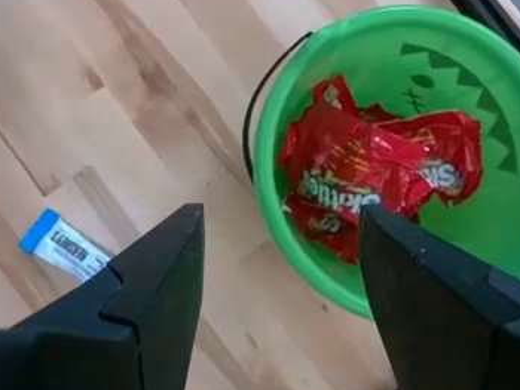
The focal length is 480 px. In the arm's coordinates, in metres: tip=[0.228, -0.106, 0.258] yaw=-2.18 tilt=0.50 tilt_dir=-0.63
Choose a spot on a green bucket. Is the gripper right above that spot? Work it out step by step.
Green bucket: pixel (502, 227)
Going straight down, the gripper lands at: (265, 223)
Error right in the image ≈ 0.138 m
Error up in the image ≈ -0.002 m
Image right, in the arm's axes = (cos(yaw), sin(yaw)) = (cos(-2.18), sin(-2.18)) = (-0.572, -0.820)
Image up, in the arm's axes = (-sin(yaw), cos(yaw)) = (0.820, -0.572)
Move = error right · image right + error up · image up = 0.138 · (-0.572, -0.820) + (-0.002) · (0.820, -0.572) = (-0.081, -0.112) m
Goal = tip + move = (0.228, -0.106) + (-0.081, -0.112) = (0.147, -0.218) m
Distance to move = √((-0.081)² + (-0.112)²) = 0.138 m
Lined up (within 0.02 m)? 0.138 ≥ 0.02, so no
